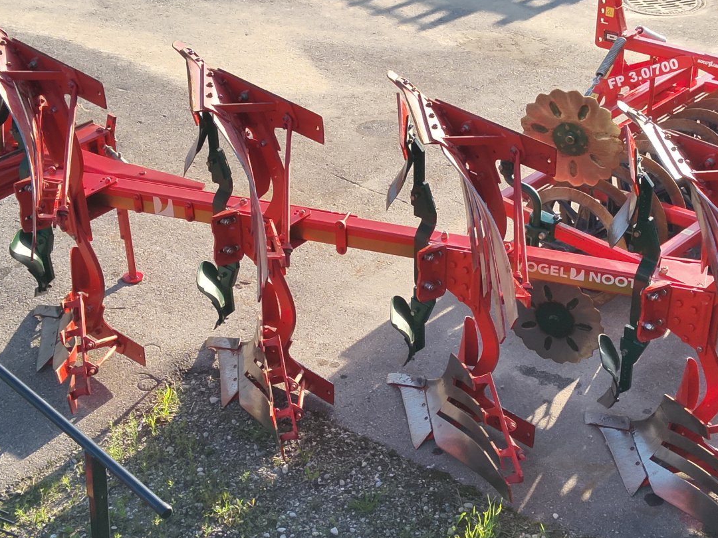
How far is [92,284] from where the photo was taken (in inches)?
216

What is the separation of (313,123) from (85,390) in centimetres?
207

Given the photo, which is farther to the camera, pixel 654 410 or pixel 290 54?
pixel 290 54

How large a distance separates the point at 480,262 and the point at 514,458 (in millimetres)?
1043

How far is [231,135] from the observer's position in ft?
15.4

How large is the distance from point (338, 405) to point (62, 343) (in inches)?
60.7

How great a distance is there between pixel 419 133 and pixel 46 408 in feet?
6.47

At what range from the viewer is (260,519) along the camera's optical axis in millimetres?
4776

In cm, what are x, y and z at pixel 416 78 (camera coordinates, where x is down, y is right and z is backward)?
(-170, 52, -899)

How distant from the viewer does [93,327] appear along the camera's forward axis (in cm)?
559

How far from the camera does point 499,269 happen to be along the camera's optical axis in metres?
4.22

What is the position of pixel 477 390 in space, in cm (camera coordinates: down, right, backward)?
(61, 59, -504)

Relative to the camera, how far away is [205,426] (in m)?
5.36

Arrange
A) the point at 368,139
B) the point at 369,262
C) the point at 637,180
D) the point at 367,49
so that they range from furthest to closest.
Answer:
the point at 367,49 > the point at 368,139 > the point at 369,262 > the point at 637,180

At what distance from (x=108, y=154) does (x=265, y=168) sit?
140cm

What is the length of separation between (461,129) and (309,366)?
1932 millimetres

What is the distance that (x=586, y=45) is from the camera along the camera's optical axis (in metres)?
9.40

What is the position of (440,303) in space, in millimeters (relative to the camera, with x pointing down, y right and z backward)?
(221, 515, -6348)

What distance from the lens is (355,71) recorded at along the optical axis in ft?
30.2

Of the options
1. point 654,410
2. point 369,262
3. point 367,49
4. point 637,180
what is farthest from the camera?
point 367,49

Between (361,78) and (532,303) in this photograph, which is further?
(361,78)

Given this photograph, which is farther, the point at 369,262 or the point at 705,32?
the point at 705,32

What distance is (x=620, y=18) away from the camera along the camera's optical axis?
262 inches
